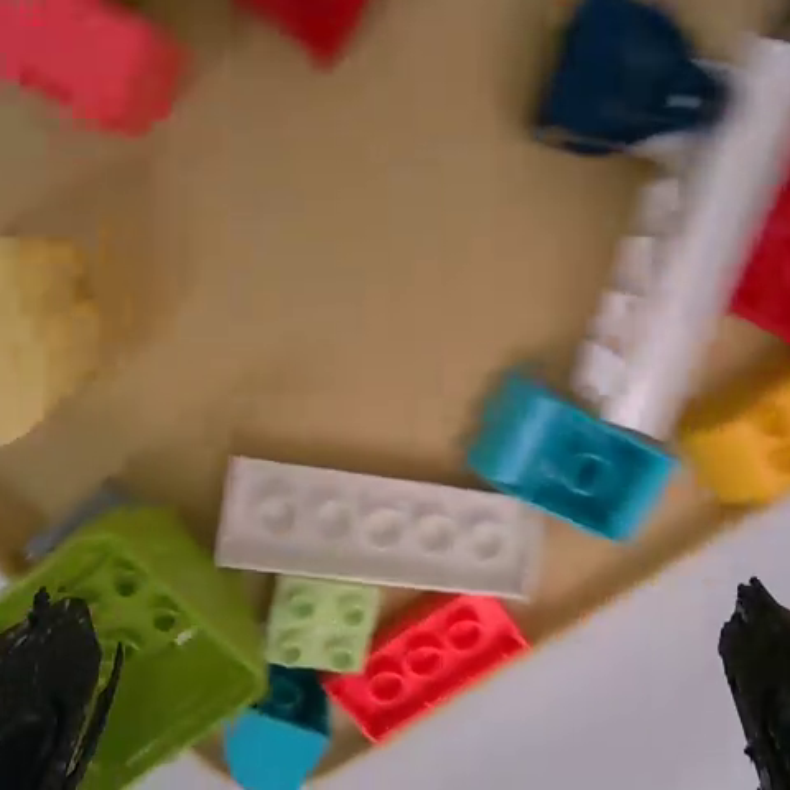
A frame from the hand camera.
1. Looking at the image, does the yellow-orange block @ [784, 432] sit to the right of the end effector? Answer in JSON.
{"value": true}
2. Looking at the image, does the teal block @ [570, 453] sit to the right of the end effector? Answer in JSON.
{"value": true}
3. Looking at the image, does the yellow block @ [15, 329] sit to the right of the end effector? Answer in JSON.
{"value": false}
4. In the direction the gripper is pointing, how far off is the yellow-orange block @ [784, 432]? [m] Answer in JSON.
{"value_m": 0.103}
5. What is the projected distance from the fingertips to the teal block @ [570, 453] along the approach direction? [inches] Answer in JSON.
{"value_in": 3.8}
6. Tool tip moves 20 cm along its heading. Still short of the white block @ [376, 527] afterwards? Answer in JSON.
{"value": false}
